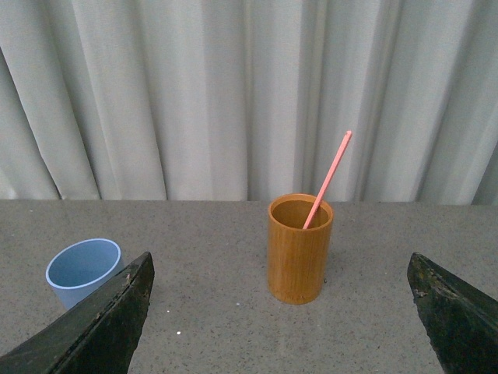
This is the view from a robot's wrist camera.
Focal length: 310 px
the slim pink chopstick seen at x=348, y=135 horizontal side vs hand	right
jaw tips to the slim pink chopstick seen at x=348, y=135 forward along the gripper's axis (inches)	12.0
